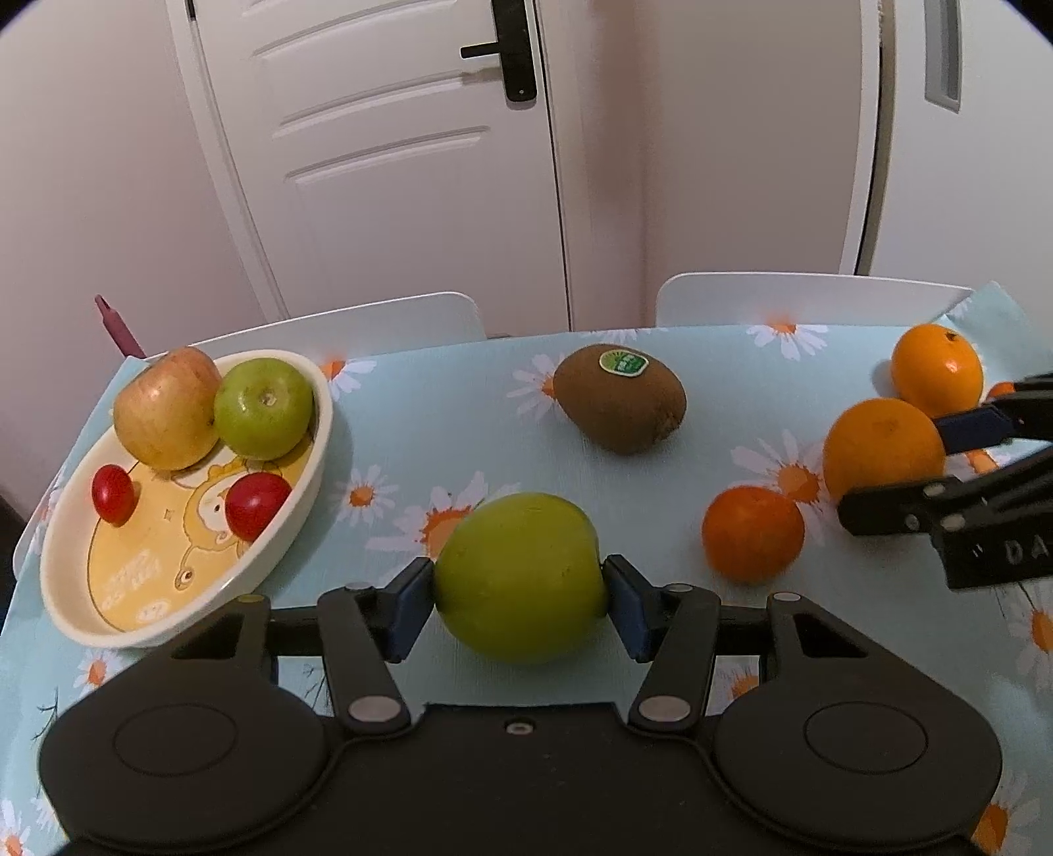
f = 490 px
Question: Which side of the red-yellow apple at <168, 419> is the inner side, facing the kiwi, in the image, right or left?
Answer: Right

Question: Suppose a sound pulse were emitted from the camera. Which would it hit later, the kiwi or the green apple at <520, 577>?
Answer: The kiwi

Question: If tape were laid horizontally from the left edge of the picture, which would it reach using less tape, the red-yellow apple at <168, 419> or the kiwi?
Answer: The red-yellow apple

